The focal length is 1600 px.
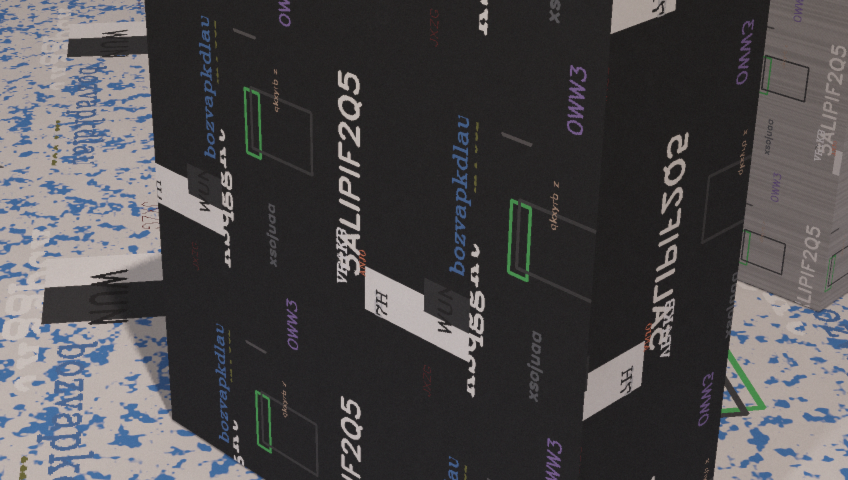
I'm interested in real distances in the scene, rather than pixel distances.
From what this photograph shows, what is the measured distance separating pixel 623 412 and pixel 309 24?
12.9 cm

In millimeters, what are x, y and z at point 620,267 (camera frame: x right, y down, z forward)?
(47, 7, 381)

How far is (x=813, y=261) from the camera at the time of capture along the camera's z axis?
1.973 feet

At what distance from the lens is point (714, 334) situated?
16.78 inches

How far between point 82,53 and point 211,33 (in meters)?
0.412

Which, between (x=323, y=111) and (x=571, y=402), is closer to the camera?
(x=571, y=402)

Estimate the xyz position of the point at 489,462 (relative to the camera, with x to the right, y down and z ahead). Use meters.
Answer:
(0.017, 0.059, 0.423)

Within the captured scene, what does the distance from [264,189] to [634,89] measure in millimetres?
134

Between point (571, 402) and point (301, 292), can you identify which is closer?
point (571, 402)

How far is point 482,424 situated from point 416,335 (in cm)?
3.0

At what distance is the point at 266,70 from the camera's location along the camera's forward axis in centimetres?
43.8

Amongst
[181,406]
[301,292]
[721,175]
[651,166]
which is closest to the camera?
[651,166]

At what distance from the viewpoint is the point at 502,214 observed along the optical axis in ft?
1.277

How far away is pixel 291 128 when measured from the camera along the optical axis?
17.24 inches

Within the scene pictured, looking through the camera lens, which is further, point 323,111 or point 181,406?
point 181,406

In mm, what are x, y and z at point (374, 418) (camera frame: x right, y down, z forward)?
(-14, 50, 453)

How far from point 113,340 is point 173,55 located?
0.151m

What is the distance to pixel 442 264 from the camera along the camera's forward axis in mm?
411

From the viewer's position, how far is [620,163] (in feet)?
1.203

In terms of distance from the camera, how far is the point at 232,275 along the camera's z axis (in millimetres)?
482

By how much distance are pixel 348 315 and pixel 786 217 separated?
22.4 cm

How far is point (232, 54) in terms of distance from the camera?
17.57 inches

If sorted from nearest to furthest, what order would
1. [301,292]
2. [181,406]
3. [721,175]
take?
1. [721,175]
2. [301,292]
3. [181,406]
